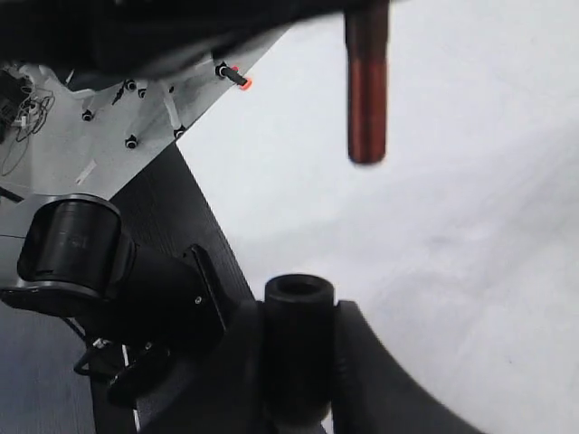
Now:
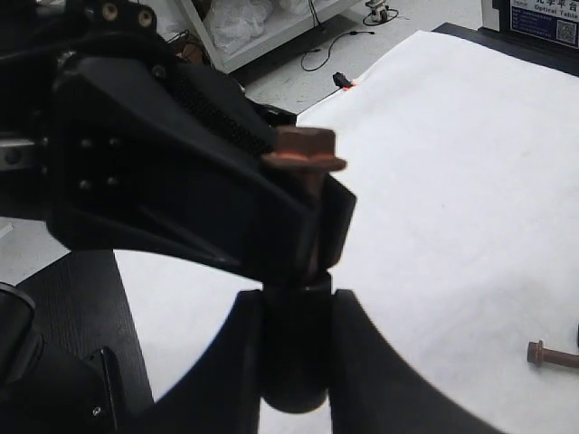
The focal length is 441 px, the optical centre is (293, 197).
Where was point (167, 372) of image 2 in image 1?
[257, 260]
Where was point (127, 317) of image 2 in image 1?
[209, 216]
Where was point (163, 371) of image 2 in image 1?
[251, 259]
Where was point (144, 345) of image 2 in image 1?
[230, 239]
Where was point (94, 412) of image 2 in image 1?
[196, 301]
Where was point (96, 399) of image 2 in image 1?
[195, 290]
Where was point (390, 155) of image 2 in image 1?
out of view
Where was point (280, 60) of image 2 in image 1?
out of view
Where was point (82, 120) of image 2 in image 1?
moved
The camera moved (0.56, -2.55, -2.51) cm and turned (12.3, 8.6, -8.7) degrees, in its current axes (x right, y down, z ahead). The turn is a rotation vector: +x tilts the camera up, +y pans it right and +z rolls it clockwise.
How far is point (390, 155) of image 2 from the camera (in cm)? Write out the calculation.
Same point in image 1: out of view, so can't triangulate
Depth: about 46.2 cm
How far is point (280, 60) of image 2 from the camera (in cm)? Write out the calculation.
Same point in image 1: out of view, so can't triangulate
Depth: about 214.4 cm
